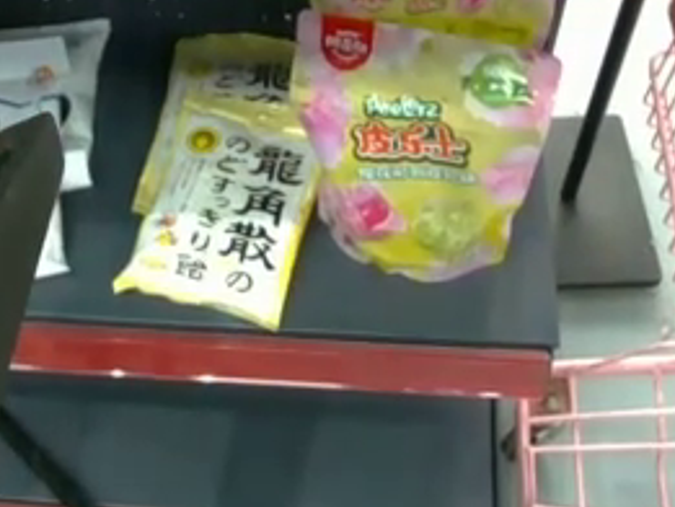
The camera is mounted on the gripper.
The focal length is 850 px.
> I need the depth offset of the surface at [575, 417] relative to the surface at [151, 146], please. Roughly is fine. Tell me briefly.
That's about 28 cm.
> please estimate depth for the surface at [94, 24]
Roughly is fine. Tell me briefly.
That's 76 cm.
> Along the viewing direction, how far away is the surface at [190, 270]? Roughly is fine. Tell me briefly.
It's about 64 cm away.
